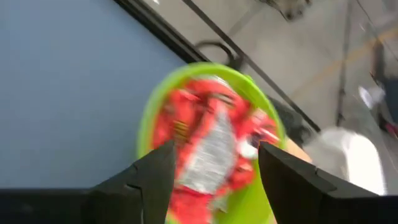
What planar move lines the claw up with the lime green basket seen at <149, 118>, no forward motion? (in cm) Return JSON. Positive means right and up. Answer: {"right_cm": -4.5, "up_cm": 0.4}
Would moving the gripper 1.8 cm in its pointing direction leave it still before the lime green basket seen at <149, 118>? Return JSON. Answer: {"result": true}
